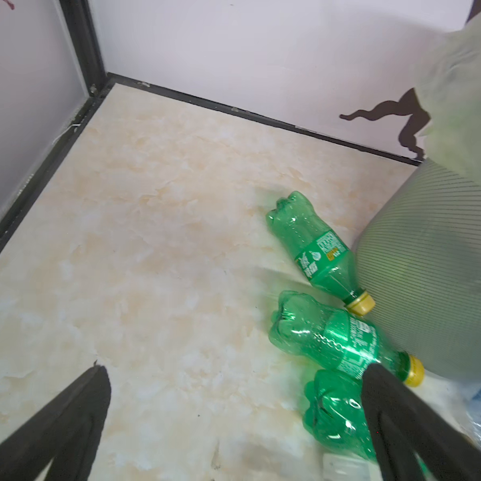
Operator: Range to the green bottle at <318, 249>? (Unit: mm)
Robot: 315 millimeters.
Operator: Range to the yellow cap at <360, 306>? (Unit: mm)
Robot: 306 millimeters.
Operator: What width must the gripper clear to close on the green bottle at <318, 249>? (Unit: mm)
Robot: 57 millimeters.
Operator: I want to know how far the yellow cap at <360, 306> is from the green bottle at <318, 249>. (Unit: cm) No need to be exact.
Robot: 8 centimeters.
